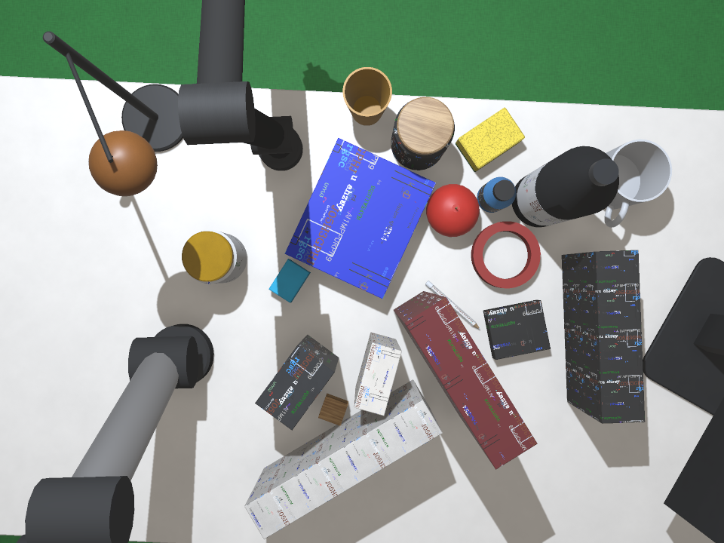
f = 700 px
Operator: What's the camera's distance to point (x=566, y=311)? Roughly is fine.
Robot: 1109 mm
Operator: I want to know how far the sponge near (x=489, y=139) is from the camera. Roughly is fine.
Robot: 1088 mm
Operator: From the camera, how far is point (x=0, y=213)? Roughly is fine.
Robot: 1129 mm
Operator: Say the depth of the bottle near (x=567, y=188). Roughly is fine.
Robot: 871 mm
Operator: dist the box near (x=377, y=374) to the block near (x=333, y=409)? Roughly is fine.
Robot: 181 mm
